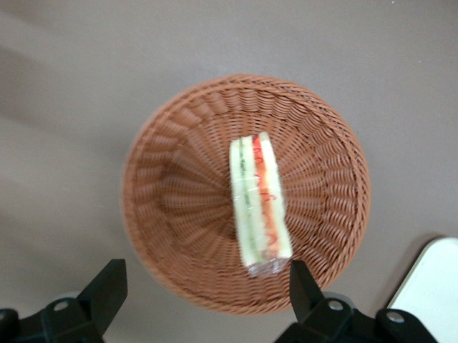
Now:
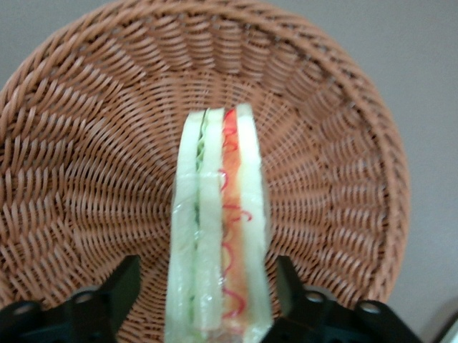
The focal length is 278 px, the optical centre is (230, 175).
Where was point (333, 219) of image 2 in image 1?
[329, 192]
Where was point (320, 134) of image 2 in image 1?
[313, 141]
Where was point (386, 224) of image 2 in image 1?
[357, 192]
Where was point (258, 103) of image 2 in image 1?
[271, 127]
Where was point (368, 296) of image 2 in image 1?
[351, 236]
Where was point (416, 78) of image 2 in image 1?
[375, 93]
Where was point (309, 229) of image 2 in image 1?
[314, 200]
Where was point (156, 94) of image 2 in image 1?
[209, 131]
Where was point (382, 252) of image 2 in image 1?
[356, 209]
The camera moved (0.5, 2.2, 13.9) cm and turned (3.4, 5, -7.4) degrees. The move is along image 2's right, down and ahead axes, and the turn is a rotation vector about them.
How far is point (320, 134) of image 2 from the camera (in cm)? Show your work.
Match in image 1: (313, 141)
Lens distortion: small
Without the rotation = (313, 141) rotated by (-3.4, -5, 7.4) degrees = (289, 167)
Shift in y = 167 − 134 = 33 px
Pixels from centre = 167 − 175 = -8 px
Depth = (focal length × move down − pixels from centre × move ahead) / shift = (278 × 2.2 − (-8) × 13.9) / 33 = (611.6 − (-111.2)) / 33 = 722.8 / 33 = 21.9 cm
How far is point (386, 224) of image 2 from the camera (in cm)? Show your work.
Match in image 1: (357, 192)
Lens distortion: small
Without the rotation = (357, 192) rotated by (-3.4, -5, 7.4) degrees = (325, 222)
Shift in x = 325 − 386 = -61 px
Pixels from centre = 325 − 230 = 95 px
Depth = (focal length × move right − pixels from centre × move ahead) / shift = (278 × 0.5 − 95 × 13.9) / (-61) = (139 − 1320.5) / (-61) = -1181.5 / (-61) = 19.4 cm
